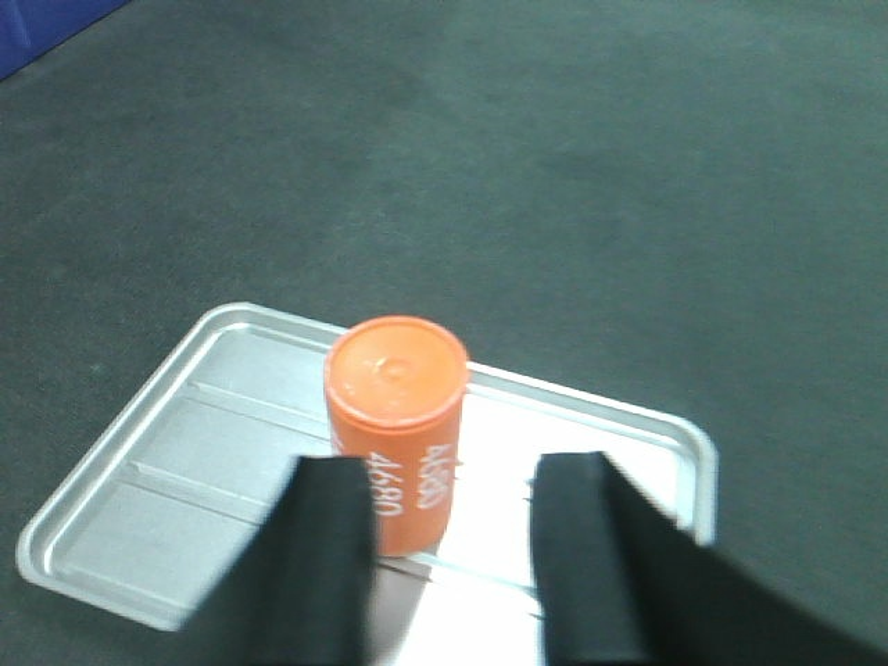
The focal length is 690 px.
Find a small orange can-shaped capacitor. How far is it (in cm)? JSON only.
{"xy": [396, 373], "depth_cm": 21.5}
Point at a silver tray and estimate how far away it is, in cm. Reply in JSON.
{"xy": [171, 491], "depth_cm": 27.0}
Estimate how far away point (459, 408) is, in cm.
21.5
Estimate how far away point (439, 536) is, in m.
0.26
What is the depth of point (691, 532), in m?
0.28
